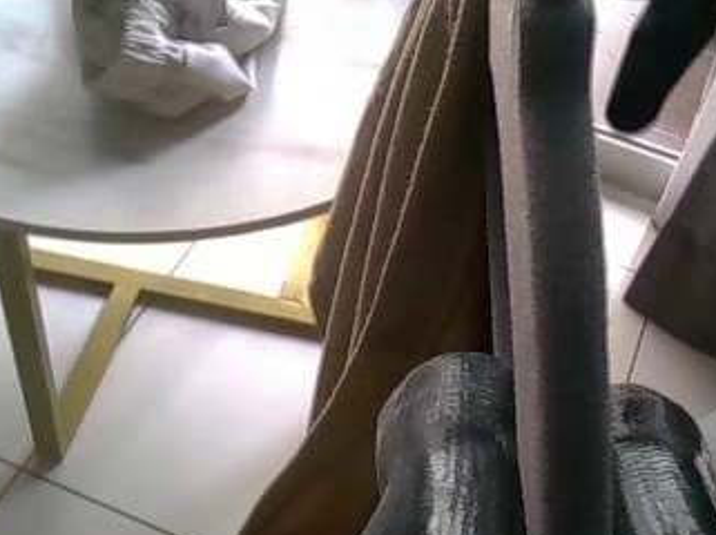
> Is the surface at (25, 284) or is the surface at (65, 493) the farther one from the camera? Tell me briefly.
Probably the surface at (65, 493).
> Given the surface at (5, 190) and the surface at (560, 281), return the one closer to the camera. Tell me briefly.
I'd say the surface at (560, 281).
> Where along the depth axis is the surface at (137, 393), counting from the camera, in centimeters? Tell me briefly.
The surface at (137, 393) sits about 97.0 cm away.
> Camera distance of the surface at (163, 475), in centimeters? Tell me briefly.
92.6 cm or so.
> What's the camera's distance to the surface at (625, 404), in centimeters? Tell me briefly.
7.6 cm from the camera.
